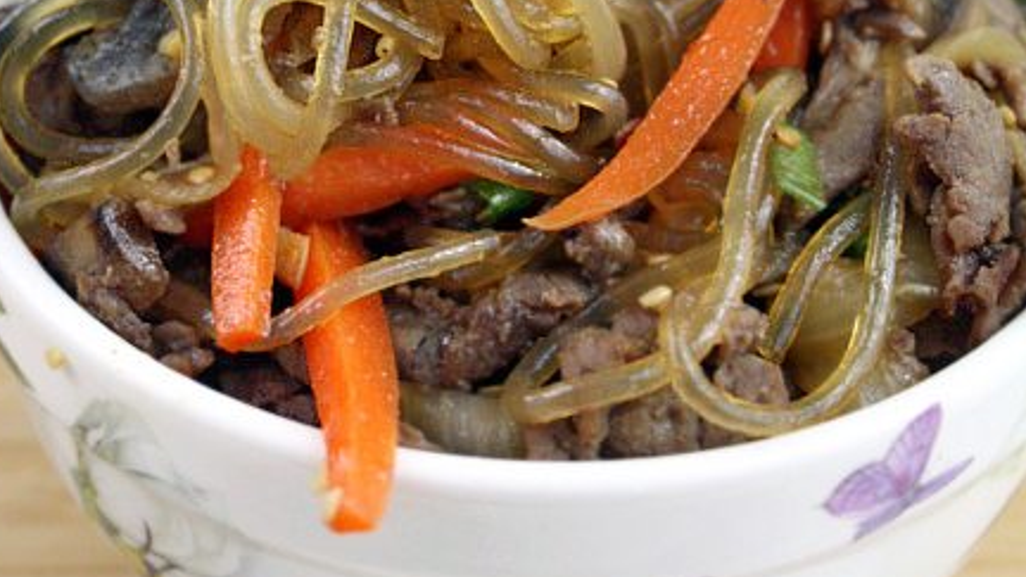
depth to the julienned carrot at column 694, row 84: 28.9 centimeters
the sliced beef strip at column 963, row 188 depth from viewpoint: 28.0 centimeters
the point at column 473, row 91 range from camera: 29.0 centimeters
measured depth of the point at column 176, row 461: 27.1 centimeters
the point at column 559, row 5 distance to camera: 28.7 centimeters
